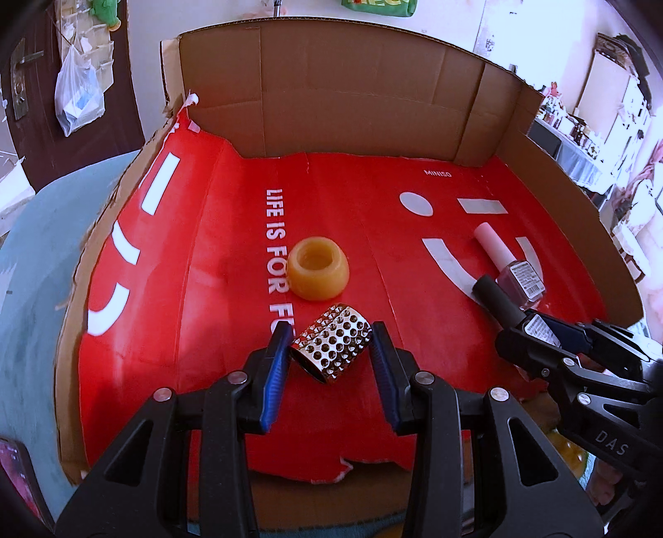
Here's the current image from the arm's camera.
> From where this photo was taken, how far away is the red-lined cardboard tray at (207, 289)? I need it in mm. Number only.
128
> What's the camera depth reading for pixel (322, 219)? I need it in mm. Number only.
182
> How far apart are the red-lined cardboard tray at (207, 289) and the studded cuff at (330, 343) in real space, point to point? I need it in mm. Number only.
74
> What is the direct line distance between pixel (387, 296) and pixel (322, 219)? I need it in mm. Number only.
73
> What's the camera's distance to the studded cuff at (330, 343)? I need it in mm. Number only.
102
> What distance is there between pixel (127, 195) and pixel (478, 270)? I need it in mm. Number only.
233
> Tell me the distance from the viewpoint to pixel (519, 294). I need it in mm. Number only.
140
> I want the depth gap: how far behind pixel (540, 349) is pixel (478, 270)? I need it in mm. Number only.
71
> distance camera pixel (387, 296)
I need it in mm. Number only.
147
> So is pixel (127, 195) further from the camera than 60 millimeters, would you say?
yes
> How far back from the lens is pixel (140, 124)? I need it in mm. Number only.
900
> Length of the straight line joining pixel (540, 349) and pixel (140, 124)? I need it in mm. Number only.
1559
